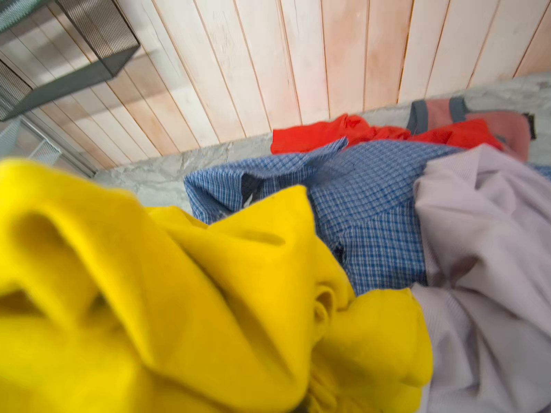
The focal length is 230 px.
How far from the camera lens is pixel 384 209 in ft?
0.903

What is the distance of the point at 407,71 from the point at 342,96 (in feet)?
0.393

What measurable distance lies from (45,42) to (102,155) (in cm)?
30.7

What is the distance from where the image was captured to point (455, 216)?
20.8 cm

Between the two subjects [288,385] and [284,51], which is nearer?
[288,385]

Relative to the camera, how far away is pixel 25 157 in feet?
1.762

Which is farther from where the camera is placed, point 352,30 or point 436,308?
point 352,30

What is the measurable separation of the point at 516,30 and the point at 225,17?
489mm

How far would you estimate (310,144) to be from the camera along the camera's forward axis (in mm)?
479

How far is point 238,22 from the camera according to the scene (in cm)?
41.2

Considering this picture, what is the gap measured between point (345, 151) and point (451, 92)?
0.317m

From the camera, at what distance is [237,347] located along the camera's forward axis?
0.062 metres

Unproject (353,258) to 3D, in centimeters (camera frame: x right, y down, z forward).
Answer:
(7.9, 5.1, 25.4)

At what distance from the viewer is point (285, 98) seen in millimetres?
523

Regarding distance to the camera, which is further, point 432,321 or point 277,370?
point 432,321

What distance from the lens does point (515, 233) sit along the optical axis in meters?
0.180

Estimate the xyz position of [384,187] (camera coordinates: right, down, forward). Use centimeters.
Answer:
(12.3, -2.1, 28.4)

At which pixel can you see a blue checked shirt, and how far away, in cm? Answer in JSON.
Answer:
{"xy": [368, 214], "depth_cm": 27.3}

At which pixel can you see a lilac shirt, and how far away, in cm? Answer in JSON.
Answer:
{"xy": [497, 250], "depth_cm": 17.2}
